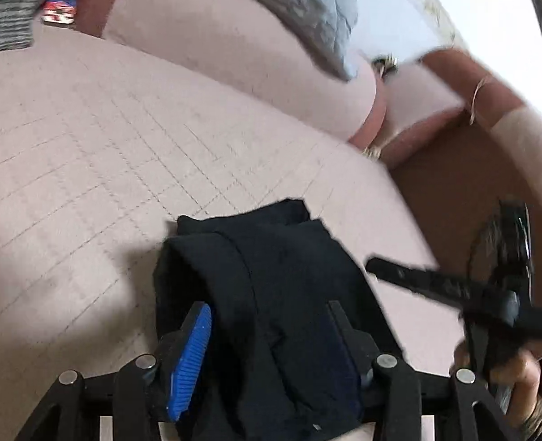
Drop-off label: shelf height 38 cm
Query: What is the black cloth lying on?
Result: A pale pinkish padded seat
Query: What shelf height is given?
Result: 38 cm
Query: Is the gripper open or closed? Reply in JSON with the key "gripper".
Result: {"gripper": "open"}
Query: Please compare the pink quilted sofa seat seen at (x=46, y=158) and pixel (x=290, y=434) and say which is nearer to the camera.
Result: pixel (x=290, y=434)
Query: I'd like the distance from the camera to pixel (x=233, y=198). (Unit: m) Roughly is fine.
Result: around 0.28 metres
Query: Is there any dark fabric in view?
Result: Yes, a piece of dark fabric is in view.
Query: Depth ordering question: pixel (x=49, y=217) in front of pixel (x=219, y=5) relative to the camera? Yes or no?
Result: yes
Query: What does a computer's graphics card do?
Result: It processes and produces the images shown on the screen.
